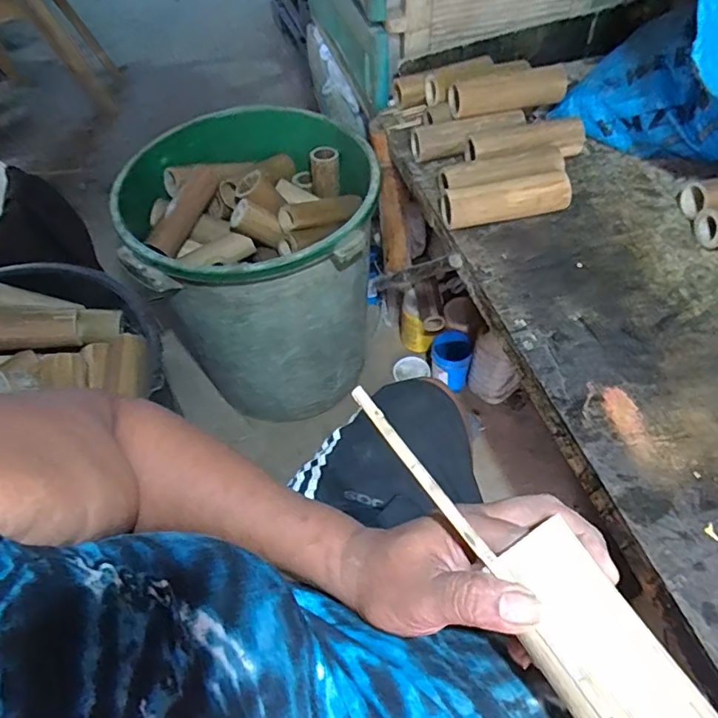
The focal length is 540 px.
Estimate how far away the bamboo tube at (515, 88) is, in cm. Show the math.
Endpoints: (448, 101), (568, 82)
Physical size ≈ 19.7 cm
Size in pixels = √((568 - 448)² + (101 - 82)²) = 121 px
Depth = focal length · physical size / size in pixels = 540 · 19.7 / 121 = 87.9 cm
